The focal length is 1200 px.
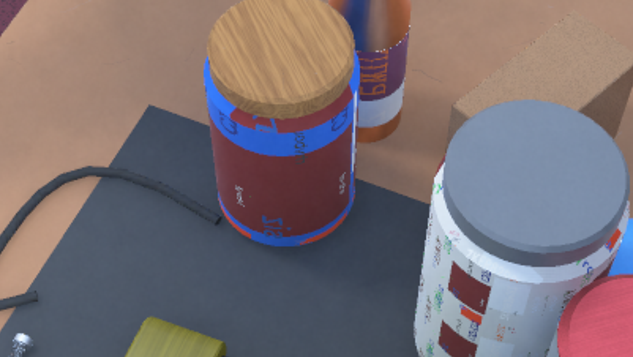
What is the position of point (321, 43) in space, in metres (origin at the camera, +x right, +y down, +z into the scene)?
(0.002, -0.063, 0.558)

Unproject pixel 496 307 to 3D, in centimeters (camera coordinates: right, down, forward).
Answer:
(7.6, 5.4, 50.5)

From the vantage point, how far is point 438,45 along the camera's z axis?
724 mm

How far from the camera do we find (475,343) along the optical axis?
53.8cm

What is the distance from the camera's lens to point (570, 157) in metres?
0.49

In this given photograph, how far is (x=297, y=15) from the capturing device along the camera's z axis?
0.57 metres

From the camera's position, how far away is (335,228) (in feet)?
2.11

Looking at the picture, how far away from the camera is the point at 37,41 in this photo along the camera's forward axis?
72.5 cm

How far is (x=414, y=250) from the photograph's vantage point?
0.64 m

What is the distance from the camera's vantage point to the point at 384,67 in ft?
2.06
